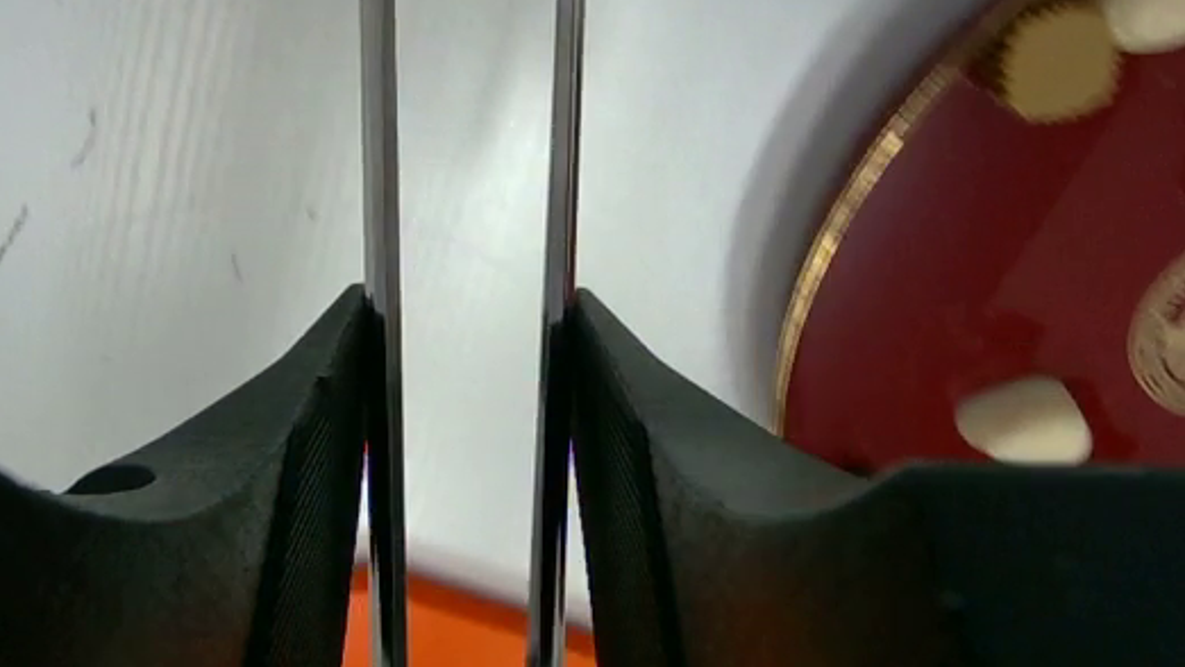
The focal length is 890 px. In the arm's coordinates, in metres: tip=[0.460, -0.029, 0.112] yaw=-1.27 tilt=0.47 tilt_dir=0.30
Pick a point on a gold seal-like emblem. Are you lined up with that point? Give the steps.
Gold seal-like emblem: at (1170, 341)
Spot straight below the gripper: (470, 130)
Gap right in the image ≈ 0.208 m
Gap up in the image ≈ -0.063 m
Image right, in the arm's axes = (cos(yaw), sin(yaw)) = (cos(-1.27), sin(-1.27)) = (0.296, -0.955)
Image up, in the arm's axes = (-sin(yaw), cos(yaw)) = (0.955, 0.296)
Move = gap right × image right + gap up × image up = 0.208 × (0.296, -0.955) + (-0.063) × (0.955, 0.296) = (0.001, -0.217) m
Target = tip + move = (0.460, -0.029) + (0.001, -0.217) = (0.461, -0.246) m
Length of the move = √(0.001² + (-0.217)²) = 0.217 m
Lined up (within 0.02 m)? 0.217 ≥ 0.02, so no
